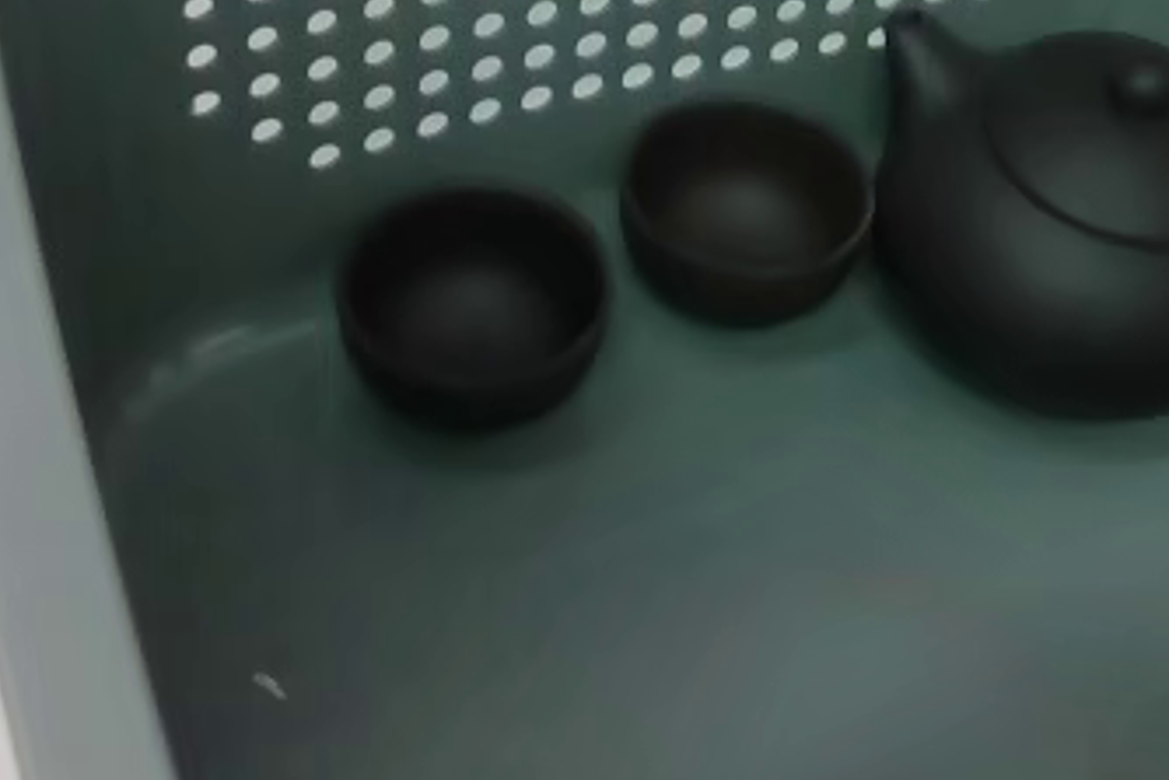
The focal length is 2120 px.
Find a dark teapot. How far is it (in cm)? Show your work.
Pixel: (1086, 246)
Endpoints: (1128, 415), (1165, 49)
Size in pixels = sqrt((1165 - 1128)^2 + (415 - 49)^2) = 368 px
Physical size ≈ 6.9 cm
Distance from the camera = focal length * physical size / size in pixels = 2120 * 6.9 / 368 = 39.8 cm
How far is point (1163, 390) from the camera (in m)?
0.39
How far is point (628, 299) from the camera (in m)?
0.40
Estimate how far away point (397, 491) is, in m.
0.37
